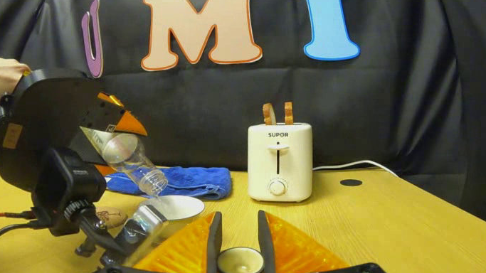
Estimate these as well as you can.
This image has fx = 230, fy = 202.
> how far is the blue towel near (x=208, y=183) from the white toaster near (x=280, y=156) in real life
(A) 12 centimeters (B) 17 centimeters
B
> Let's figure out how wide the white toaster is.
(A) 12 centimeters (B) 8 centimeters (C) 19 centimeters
A
